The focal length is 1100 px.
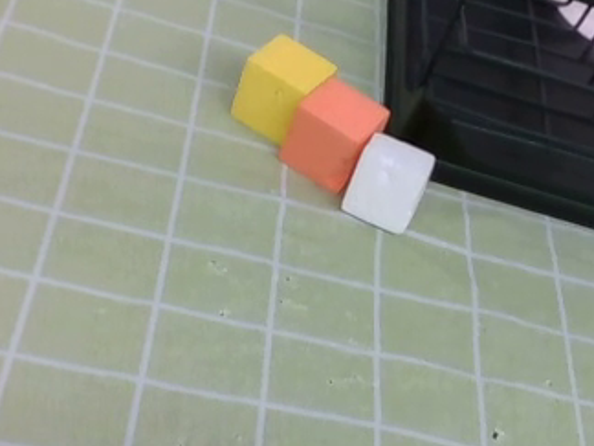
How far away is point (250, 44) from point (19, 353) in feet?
0.826

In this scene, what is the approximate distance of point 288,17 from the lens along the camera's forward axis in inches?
25.47

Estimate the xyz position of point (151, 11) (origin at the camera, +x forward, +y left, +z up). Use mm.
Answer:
(611, 77, 112)

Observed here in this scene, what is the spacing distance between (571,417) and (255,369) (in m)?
0.145

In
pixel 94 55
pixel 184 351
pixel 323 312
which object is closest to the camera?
pixel 184 351

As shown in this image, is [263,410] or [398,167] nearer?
[263,410]

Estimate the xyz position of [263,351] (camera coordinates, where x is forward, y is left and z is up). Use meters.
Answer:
(0.461, 0.014, -0.053)

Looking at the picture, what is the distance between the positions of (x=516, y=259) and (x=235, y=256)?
0.147 m

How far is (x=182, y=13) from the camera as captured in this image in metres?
0.618

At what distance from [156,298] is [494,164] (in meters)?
0.197

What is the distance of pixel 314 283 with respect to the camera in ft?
1.631

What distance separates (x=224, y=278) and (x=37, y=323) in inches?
3.29

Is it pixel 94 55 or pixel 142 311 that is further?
pixel 94 55

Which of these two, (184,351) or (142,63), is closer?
(184,351)

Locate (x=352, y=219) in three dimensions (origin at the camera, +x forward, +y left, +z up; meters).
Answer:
(0.535, -0.027, 0.002)

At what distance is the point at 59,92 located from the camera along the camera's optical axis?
0.543 meters

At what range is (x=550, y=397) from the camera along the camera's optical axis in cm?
48.8

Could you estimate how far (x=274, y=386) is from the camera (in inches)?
17.66

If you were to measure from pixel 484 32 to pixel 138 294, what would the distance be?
0.295 metres

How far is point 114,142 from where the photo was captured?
0.528 metres

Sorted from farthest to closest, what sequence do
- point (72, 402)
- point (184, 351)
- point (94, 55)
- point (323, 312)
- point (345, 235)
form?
point (94, 55) → point (345, 235) → point (323, 312) → point (184, 351) → point (72, 402)

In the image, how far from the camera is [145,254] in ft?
1.582

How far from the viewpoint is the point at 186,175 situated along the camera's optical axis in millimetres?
526
